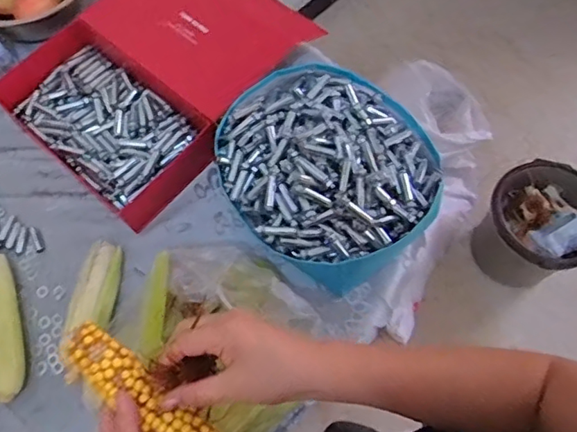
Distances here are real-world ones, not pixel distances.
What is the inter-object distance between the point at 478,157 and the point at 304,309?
1126mm

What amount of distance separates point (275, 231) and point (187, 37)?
346 millimetres

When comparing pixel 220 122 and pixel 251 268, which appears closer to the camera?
pixel 251 268

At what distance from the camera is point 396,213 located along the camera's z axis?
0.703m

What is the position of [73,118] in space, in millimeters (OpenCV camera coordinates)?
(-324, -148, 821)

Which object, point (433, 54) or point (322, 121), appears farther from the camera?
point (433, 54)

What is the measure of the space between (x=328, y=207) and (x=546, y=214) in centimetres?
89.8

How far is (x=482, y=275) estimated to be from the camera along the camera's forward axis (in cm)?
158.8

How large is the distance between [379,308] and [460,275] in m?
0.916

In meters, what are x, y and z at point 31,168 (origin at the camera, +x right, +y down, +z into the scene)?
(-0.392, -0.073, 0.830)

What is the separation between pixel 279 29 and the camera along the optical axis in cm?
84.2

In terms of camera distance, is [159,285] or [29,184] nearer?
[159,285]

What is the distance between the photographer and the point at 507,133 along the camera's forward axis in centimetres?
182.7

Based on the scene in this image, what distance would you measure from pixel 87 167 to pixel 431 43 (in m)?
1.474

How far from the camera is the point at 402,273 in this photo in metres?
0.765

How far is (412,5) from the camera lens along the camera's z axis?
6.235ft

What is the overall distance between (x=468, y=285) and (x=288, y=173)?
1.051m

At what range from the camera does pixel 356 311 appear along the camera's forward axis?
0.738m

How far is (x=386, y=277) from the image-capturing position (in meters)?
0.752

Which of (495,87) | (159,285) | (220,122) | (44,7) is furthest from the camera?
(495,87)

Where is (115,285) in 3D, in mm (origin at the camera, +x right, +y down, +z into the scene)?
(-234, 94, 736)

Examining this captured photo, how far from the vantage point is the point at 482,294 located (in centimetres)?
157.3

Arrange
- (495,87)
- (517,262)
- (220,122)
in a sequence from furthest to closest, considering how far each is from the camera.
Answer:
(495,87) > (517,262) > (220,122)
